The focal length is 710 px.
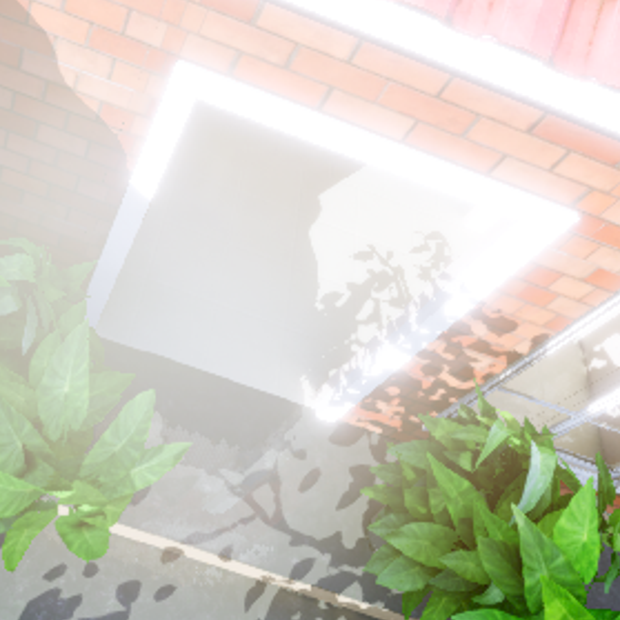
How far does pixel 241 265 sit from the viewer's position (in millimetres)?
5102

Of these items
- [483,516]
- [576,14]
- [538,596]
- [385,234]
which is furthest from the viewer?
[385,234]

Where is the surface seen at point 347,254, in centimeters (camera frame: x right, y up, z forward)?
(26, 46, 561)

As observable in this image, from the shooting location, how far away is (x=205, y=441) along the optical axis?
14.3 feet

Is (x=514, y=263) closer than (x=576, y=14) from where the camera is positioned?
No

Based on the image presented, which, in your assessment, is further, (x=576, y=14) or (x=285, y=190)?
(x=285, y=190)

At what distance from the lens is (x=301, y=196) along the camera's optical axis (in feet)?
18.7

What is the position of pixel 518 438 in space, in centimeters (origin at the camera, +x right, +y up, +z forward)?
(90, -53, 359)

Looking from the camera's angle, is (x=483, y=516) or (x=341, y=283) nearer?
(x=483, y=516)

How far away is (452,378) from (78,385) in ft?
7.78

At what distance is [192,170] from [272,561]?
2.74 m

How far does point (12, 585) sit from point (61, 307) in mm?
1598

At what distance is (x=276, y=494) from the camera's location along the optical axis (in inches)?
174

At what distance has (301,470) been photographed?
456 centimetres

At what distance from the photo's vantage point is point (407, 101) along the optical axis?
8.85 ft

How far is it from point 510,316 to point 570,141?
115cm

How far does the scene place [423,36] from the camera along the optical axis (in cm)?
214

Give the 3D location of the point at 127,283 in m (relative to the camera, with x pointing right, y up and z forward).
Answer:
(-1.21, 0.18, 4.61)

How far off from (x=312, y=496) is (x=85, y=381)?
7.37ft

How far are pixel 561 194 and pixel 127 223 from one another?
1.91 meters

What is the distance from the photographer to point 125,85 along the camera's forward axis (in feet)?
8.88

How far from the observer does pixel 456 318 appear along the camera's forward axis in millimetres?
3759

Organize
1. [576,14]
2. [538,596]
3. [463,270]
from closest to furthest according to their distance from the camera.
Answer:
[576,14] < [538,596] < [463,270]
